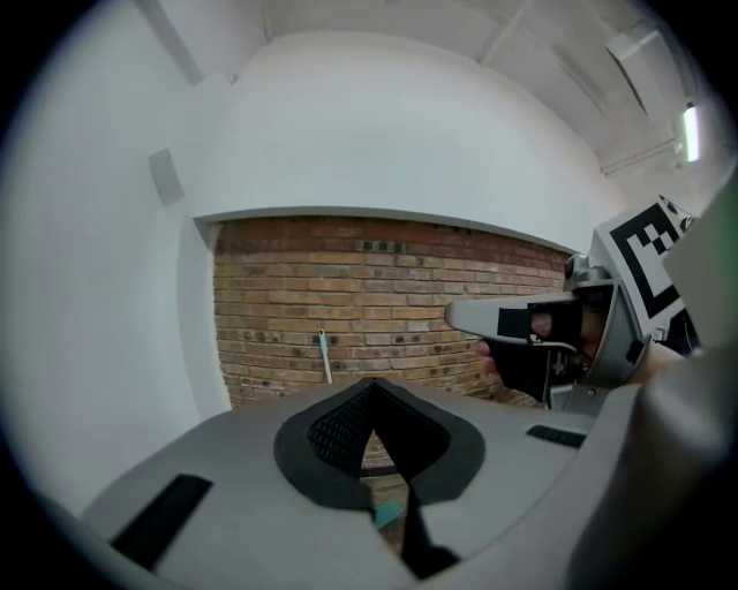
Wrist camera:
(1) How far off is point (503, 333) from whoever took this picture, in inches? Answer in JSON.
Solution: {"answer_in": 3.9}
(2) Figure out whether point (243, 213) or point (462, 309) is nearer the camera. Answer in JSON.
Solution: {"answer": "point (462, 309)"}
(3) Work out how far point (311, 347) is from the camera's viewpoint. In inches, please. Answer in JSON.
Solution: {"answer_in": 27.8}
(4) What depth does the camera see point (223, 274) at, in inches? Answer in JSON.
Solution: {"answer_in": 25.8}
(5) Depth reading at point (416, 193), in inches? Answer in JSON.
Solution: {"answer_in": 23.2}
(6) Quick one: depth of point (245, 197), in inches? Answer in JSON.
Solution: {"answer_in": 20.3}
